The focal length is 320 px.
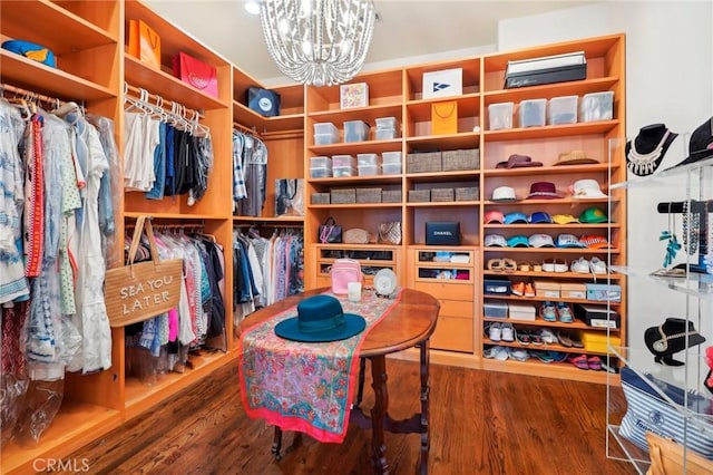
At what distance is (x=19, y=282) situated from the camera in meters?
1.36

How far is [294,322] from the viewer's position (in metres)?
1.24

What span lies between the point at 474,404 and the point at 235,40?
11.3 ft

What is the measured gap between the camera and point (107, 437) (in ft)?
5.52

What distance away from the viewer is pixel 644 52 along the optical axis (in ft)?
6.61

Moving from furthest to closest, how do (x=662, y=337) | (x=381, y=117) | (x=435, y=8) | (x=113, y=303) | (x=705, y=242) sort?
(x=381, y=117) > (x=435, y=8) > (x=113, y=303) > (x=662, y=337) > (x=705, y=242)

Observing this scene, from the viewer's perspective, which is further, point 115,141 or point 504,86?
point 504,86

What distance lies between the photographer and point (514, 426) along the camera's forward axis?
177 centimetres

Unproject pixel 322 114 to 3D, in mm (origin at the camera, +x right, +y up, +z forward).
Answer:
(-305, 1105, 2891)

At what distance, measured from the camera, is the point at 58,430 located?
1595 millimetres

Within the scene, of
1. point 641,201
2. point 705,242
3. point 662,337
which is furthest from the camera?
point 641,201

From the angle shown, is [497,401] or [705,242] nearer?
[705,242]

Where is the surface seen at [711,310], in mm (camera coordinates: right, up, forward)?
(1491, -307, 1354)

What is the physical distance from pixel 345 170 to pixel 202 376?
1.99 m

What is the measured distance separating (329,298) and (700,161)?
1.30 metres

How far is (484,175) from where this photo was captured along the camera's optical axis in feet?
8.45

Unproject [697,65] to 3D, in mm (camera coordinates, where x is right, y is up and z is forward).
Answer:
(1611, 812, 1520)

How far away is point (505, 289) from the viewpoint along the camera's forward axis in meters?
2.46

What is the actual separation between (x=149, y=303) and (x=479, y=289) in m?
2.24

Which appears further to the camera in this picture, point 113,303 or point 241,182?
point 241,182

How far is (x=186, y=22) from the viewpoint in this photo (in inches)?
105

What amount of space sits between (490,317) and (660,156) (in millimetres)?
1467

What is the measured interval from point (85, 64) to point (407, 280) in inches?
99.4
